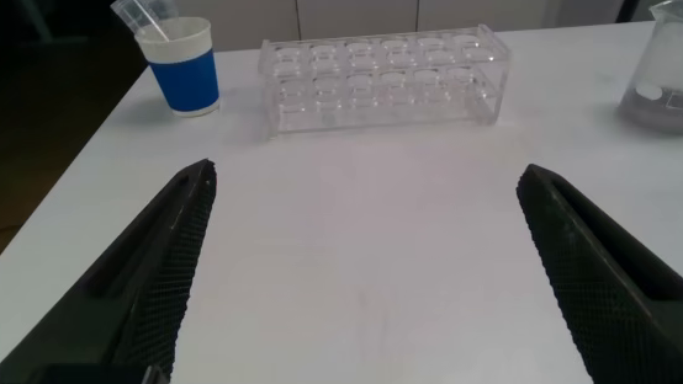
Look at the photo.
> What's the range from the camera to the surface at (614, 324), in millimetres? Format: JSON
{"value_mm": 79}
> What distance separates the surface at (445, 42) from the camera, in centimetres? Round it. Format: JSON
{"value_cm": 41}
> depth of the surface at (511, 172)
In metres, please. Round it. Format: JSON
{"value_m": 0.35}
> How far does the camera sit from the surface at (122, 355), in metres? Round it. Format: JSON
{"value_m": 0.07}
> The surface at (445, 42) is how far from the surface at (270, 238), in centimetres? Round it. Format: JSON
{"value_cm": 27}
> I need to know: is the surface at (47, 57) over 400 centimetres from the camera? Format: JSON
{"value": false}
